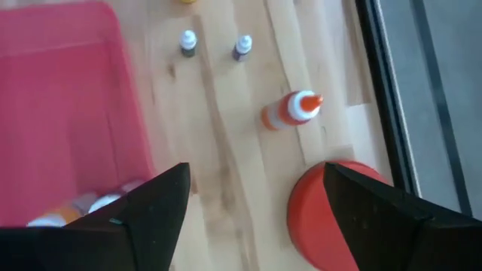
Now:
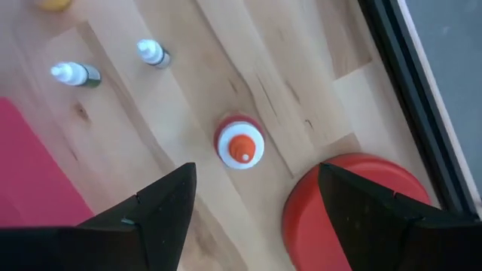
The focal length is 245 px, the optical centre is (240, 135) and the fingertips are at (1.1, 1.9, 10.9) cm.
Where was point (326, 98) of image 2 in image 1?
[338, 116]
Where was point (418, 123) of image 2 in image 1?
[394, 148]
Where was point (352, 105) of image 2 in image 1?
[354, 126]
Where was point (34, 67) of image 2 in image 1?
[152, 32]
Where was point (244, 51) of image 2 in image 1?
[294, 69]
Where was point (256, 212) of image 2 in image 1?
[272, 184]
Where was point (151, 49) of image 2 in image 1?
[249, 42]
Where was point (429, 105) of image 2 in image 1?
[402, 138]
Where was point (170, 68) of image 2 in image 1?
[244, 63]
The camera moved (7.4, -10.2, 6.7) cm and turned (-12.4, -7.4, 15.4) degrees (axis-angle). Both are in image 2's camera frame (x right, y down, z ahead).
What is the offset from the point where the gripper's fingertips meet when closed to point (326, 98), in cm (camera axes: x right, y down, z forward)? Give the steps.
In image 1: (338, 116)
Lens distortion: small
Without the rotation = (338, 116) rotated by (12.4, 7.4, -15.4) degrees = (366, 25)
Disparity in y = 25 - 98 = -73 px
Pixels from centre = 25 - 135 = -110 px
Depth = (focal length * move down - pixels from centre * move ahead) / disparity = (245 * (-10.2) - (-110) * 6.7) / (-73) = (-2499 - (-737)) / (-73) = -1762 / (-73) = 24.1 cm
Right of the camera = (x - centre x) * depth / focal length = (326 - 240) * 24.1 / 245 = 8.5 cm
Down from the camera = (y - centre y) * depth / focal length = (98 - 135) * 24.1 / 245 = -3.6 cm
Offset = (right, down, depth) - fingertips = (8.5, -3.6, 24.1) - (1.1, 1.9, 10.9) = (7.4, -5.5, 13.2) cm
Would the fingertips close on that exact spot? no
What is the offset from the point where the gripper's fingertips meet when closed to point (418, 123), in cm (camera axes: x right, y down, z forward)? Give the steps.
In image 1: (394, 148)
Lens distortion: small
Without the rotation = (394, 148) rotated by (12.4, 7.4, -15.4) degrees = (438, 42)
Disparity in y = 42 - 123 = -81 px
Pixels from centre = 42 - 135 = -93 px
Depth = (focal length * move down - pixels from centre * move ahead) / disparity = (245 * (-10.2) - (-93) * 6.7) / (-81) = (-2499 - (-623.1)) / (-81) = -1875.9 / (-81) = 23.2 cm
Right of the camera ≈ 17.1 cm
Down from the camera ≈ -1.1 cm
Offset = (right, down, depth) - fingertips = (17.1, -1.1, 23.2) - (1.1, 1.9, 10.9) = (16.0, -3.0, 12.3) cm
Would the fingertips close on that exact spot? no
